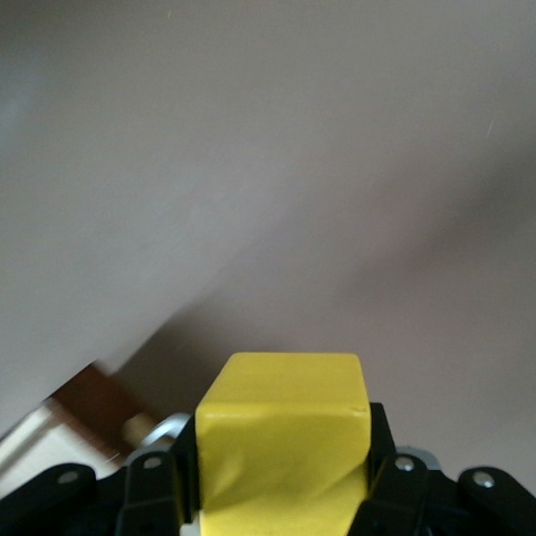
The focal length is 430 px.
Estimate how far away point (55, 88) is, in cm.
43.6
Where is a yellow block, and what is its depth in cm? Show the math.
Position in the image: (283, 419)
Endpoints: (198, 444), (369, 444)
Apparent size = 369 - 198 = 171 px
Real size ≈ 5.1 cm
Distance from the camera = focal length × real size / apparent size = 430 × 5.1 / 171 = 12.8 cm
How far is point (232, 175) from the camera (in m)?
0.452
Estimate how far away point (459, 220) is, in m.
0.455
